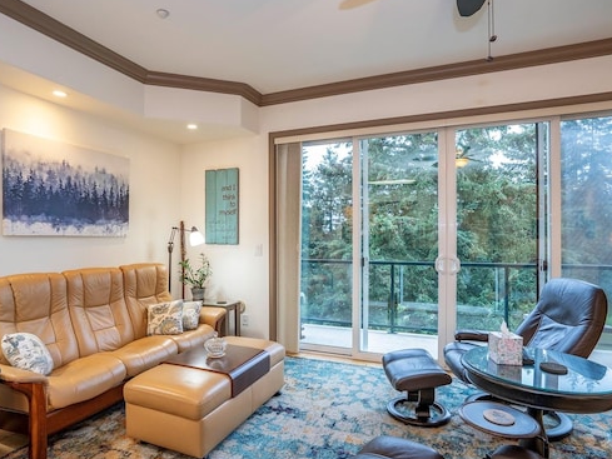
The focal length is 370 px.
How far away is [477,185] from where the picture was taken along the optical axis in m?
3.84

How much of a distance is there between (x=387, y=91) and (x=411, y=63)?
0.38m

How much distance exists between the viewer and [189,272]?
471 centimetres

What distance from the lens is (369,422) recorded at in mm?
2763

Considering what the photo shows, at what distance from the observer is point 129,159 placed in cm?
411

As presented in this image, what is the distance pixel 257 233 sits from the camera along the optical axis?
4.51 meters

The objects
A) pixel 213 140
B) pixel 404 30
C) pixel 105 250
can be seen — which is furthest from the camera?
pixel 213 140

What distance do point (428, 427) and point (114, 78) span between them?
394 centimetres

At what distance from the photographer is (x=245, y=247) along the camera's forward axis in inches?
180

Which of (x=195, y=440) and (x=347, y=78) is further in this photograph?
(x=347, y=78)

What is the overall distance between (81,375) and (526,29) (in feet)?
14.0

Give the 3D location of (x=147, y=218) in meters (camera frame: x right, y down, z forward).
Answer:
(-1.90, -0.13, 4.35)

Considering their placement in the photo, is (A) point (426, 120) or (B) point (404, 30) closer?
(B) point (404, 30)

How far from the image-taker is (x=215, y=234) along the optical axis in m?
4.69

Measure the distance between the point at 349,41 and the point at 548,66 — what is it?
1.84 meters

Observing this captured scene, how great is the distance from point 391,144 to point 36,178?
3439 millimetres

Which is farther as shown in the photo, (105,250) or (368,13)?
(105,250)

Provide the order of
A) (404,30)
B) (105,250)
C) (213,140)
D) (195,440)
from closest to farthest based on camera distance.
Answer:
1. (195,440)
2. (404,30)
3. (105,250)
4. (213,140)

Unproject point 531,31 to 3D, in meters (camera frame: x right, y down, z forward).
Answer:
(1.81, -1.60, 3.20)

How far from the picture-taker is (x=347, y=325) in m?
4.30

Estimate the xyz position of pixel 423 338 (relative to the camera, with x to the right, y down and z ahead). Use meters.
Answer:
(1.27, 1.19, 4.15)

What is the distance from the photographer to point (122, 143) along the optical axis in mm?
4052

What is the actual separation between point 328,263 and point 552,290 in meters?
2.11
